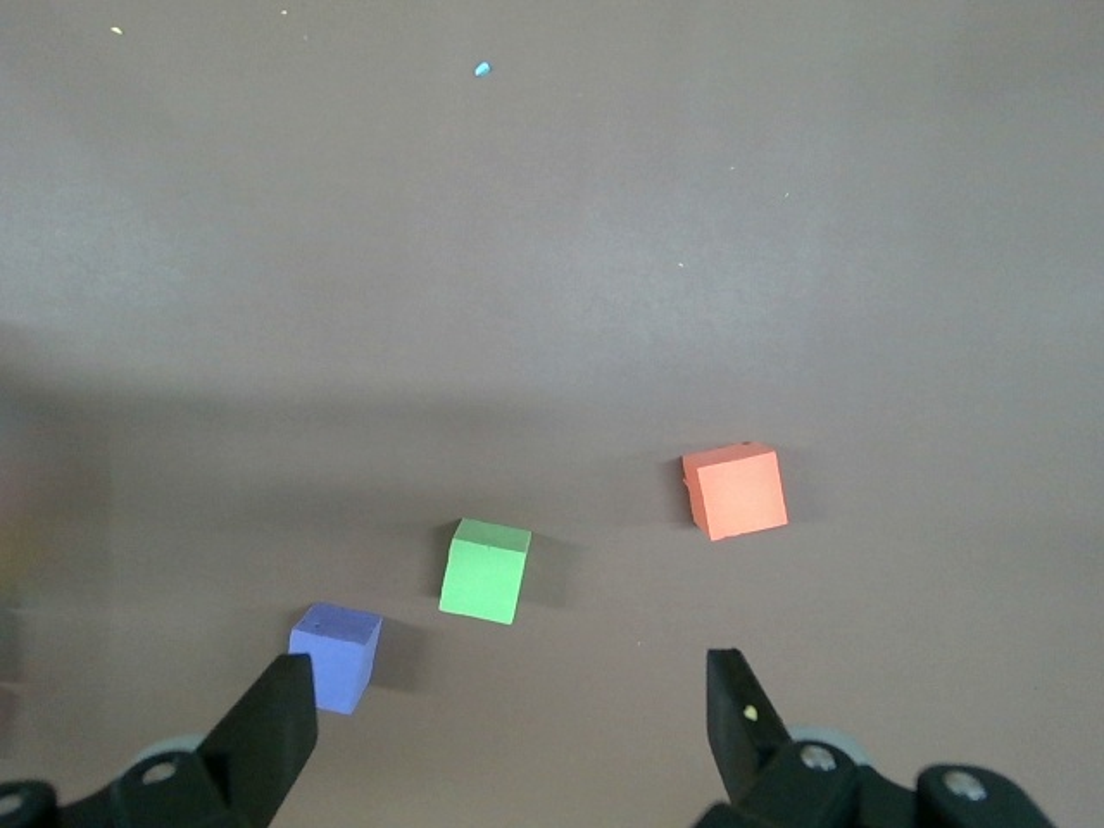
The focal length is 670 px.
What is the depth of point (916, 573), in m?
0.578
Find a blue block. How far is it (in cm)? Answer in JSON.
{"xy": [338, 637], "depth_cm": 52.8}
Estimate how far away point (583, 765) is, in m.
0.600
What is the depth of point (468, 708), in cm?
59.2
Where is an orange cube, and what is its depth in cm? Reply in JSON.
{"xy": [733, 482], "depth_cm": 50.6}
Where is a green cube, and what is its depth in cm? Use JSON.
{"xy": [485, 570], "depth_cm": 51.6}
